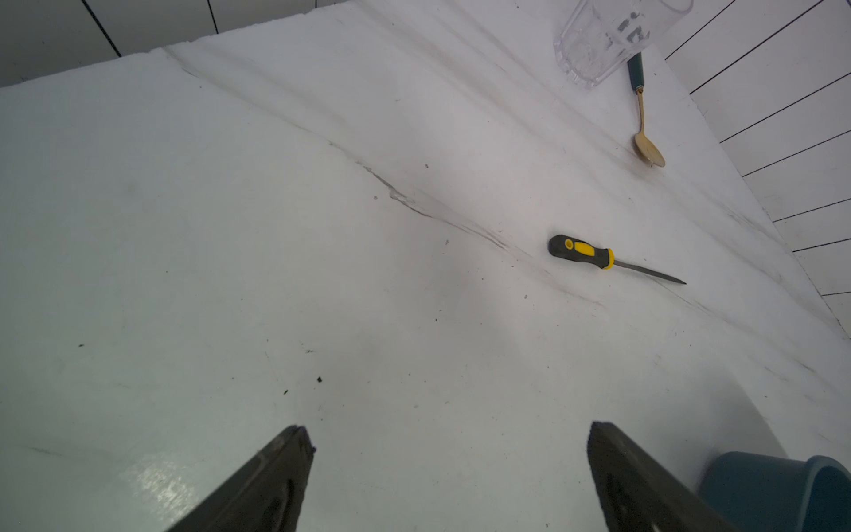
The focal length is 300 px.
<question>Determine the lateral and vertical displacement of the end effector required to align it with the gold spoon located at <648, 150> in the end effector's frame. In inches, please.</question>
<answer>You'd move 8.8 in to the right and 1.9 in up.</answer>
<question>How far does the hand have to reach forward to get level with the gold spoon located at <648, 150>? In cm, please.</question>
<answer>About 27.2 cm along the axis.</answer>
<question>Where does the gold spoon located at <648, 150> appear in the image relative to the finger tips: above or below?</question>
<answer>In the image, the gold spoon located at <648, 150> is above the finger tips.</answer>
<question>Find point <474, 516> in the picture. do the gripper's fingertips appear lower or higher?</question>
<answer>The gripper's fingertips are higher in the picture.</answer>
